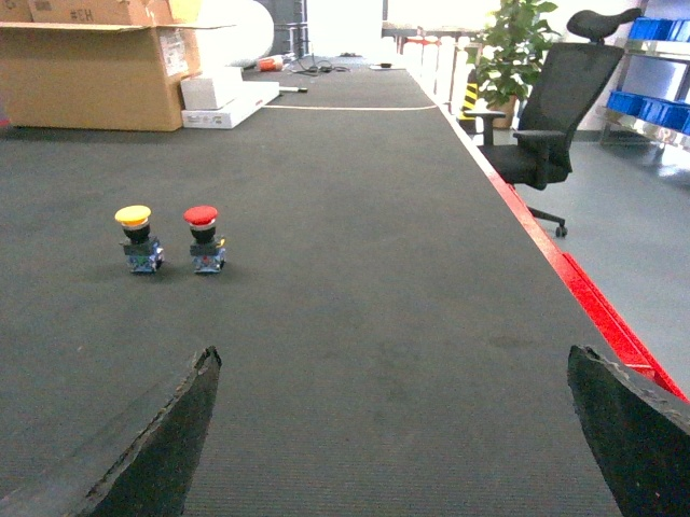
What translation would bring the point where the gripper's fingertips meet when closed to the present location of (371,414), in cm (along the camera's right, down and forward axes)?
(0.6, 9.6, 25.4)

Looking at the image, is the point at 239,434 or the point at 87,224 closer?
the point at 239,434

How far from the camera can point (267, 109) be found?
139.9 centimetres

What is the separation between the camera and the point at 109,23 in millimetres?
1028

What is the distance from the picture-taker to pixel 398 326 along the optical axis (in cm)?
45.2

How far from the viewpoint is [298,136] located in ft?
3.645

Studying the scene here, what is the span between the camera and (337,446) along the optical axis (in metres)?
0.329

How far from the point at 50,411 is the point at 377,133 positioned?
978mm

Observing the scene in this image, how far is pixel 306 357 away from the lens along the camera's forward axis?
41.1 centimetres

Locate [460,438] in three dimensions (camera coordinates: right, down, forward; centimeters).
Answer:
(8.4, 13.2, 33.6)

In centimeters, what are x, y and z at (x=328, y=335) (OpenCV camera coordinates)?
(-2.5, 6.7, 43.7)

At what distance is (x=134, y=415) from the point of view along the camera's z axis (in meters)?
0.076

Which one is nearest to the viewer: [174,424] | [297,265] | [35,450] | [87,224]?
[174,424]

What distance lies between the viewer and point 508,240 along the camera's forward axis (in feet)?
2.096

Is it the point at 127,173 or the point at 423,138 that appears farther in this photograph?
the point at 423,138

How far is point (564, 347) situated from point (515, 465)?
0.520 ft

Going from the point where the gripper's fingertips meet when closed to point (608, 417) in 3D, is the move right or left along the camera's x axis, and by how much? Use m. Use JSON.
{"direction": "right", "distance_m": 0.042}

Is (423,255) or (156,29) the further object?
(156,29)

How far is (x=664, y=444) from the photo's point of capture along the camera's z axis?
0.241ft

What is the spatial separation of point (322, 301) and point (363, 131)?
781mm

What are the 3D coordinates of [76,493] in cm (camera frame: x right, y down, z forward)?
(-3.9, 3.1, 6.1)

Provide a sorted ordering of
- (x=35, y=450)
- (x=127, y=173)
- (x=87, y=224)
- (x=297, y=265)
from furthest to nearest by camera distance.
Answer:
1. (x=127, y=173)
2. (x=87, y=224)
3. (x=297, y=265)
4. (x=35, y=450)

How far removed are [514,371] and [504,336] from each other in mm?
51

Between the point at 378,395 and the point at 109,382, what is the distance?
0.236 meters

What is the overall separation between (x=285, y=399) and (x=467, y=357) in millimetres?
175

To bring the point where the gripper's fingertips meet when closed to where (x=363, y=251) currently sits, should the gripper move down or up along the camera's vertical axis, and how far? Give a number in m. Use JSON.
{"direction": "up", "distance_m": 0.047}

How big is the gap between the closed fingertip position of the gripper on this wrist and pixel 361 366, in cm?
30.7
